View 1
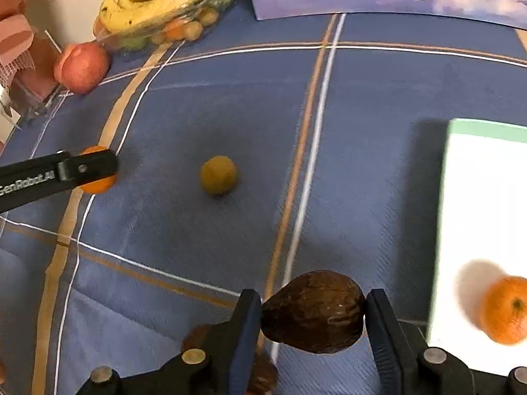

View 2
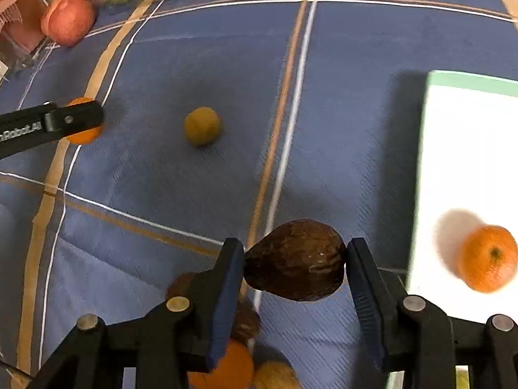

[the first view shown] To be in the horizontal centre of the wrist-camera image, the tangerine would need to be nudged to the left.
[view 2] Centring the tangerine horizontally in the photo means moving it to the left.
